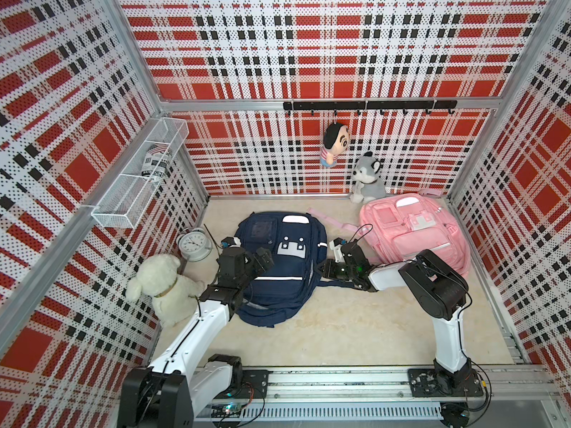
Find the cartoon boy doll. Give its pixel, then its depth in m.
(336, 136), 0.919 m
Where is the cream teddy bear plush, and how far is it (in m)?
(157, 278), 0.772 m
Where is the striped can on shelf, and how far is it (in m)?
(157, 159), 0.766 m
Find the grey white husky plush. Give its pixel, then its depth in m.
(367, 187), 1.128 m
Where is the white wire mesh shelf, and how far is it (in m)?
(124, 204), 0.697 m
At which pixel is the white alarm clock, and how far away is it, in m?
(195, 244), 1.019 m
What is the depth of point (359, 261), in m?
0.810
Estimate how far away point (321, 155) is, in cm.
101.9
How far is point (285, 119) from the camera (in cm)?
98.6
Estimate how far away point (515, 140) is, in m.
0.885
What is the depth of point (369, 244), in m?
1.013
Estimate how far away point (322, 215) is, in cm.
115.4
